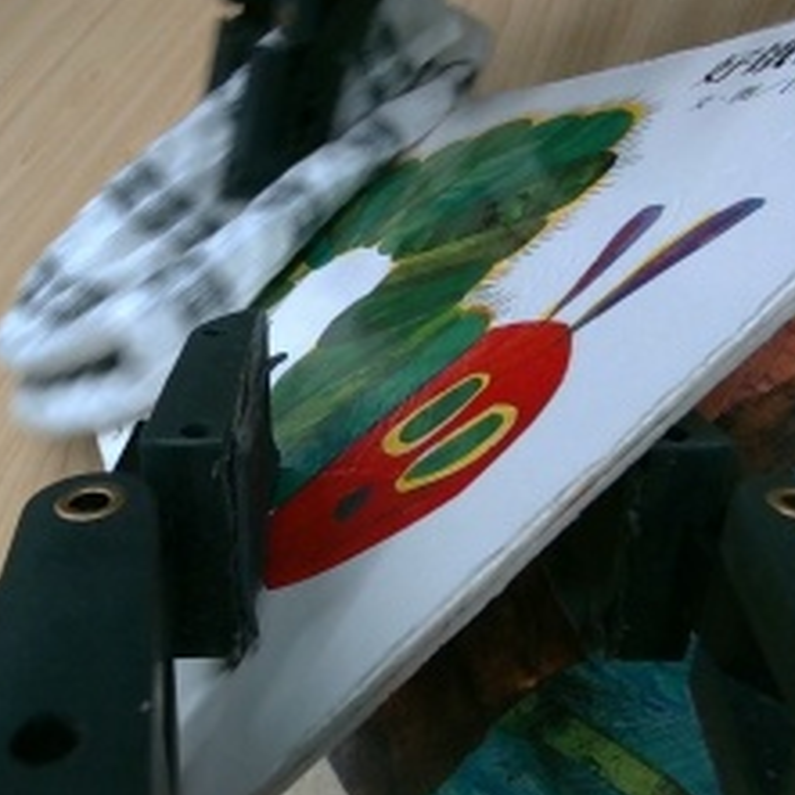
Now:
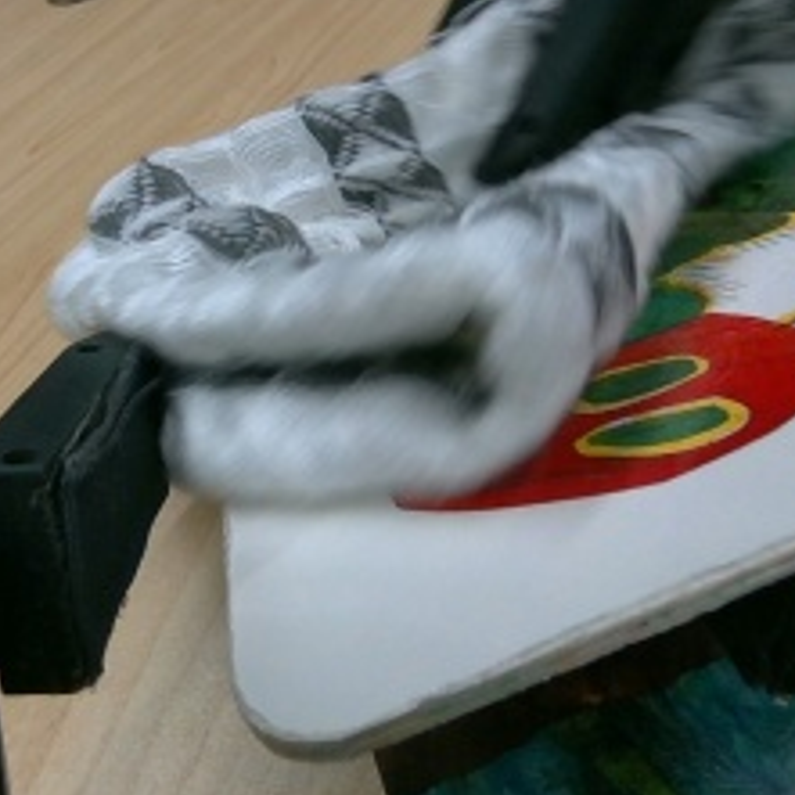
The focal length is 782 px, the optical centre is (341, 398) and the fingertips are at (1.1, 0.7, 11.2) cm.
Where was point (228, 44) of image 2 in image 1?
[87, 145]
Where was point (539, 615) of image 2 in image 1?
[367, 647]
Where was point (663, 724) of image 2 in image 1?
[595, 687]
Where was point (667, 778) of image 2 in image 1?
[610, 734]
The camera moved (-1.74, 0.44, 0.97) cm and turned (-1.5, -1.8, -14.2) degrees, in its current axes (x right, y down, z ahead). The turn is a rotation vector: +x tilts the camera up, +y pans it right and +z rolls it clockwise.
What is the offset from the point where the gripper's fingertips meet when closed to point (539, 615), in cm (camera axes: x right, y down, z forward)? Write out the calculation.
Same point in image 1: (367, 647)
Lens distortion: small
Without the rotation = (367, 647) rotated by (1.5, 1.8, 14.2) degrees = (332, 627)
Disparity in x = 332 - 539 = -207 px
Pixels from centre = 332 - 341 = -9 px
Depth = (focal length * move right - pixels from centre * move ahead) / disparity = (782 * (-1.74) - (-9) * 0.97) / (-207) = (-1360.68 - (-8.73)) / (-207) = -1351.95 / (-207) = 6.5 cm
Right of the camera = (x - centre x) * depth / focal length = (539 - 341) * 6.5 / 782 = 1.6 cm
Down from the camera = (y - centre y) * depth / focal length = (615 - 398) * 6.5 / 782 = 1.8 cm
From the fingertips = (right, down, depth) - fingertips = (1.6, 1.8, 6.5) - (1.1, 0.7, 11.2) = (0.5, 1.1, -4.7) cm
Would closing now pinch that exact spot? maybe
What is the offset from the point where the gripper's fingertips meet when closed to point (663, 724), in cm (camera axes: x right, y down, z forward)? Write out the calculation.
Same point in image 1: (595, 687)
Lens distortion: small
Without the rotation = (595, 687) rotated by (1.5, 1.8, 14.2) degrees = (543, 723)
Disparity in x = 543 - 663 = -120 px
Pixels from centre = 543 - 341 = 202 px
Depth = (focal length * move right - pixels from centre * move ahead) / disparity = (782 * (-1.74) - 202 * 0.97) / (-120) = (-1360.68 - 195.94) / (-120) = -1556.62 / (-120) = 13.0 cm
Right of the camera = (x - centre x) * depth / focal length = (663 - 341) * 13.0 / 782 = 5.4 cm
Down from the camera = (y - centre y) * depth / focal length = (724 - 398) * 13.0 / 782 = 5.4 cm
From the fingertips = (right, down, depth) - fingertips = (5.4, 5.4, 13.0) - (1.1, 0.7, 11.2) = (4.3, 4.7, 1.8) cm
Would closing now pinch that exact spot? no
